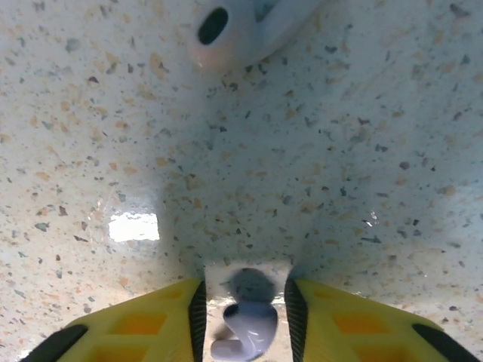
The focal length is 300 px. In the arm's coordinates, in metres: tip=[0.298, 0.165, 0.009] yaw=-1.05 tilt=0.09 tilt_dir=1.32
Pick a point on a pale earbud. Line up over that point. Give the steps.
Pale earbud: at (227, 38)
Spot straight below the gripper: (246, 293)
Gap right in the image ≈ -0.002 m
Gap up in the image ≈ 0.071 m
Image right, in the arm's axes = (cos(yaw), sin(yaw)) = (cos(-1.05), sin(-1.05)) = (0.498, -0.867)
Image up, in the arm's axes = (-sin(yaw), cos(yaw)) = (0.867, 0.498)
Move = gap right × image right + gap up × image up = -0.002 × (0.498, -0.867) + 0.071 × (0.867, 0.498) = (0.061, 0.037) m
Target = tip + move = (0.298, 0.165) + (0.061, 0.037) = (0.359, 0.202) m
Length of the move = √(0.061² + 0.037²) = 0.071 m
Lined up before moving (within 0.02 m)? 0.071 ≥ 0.02, so no
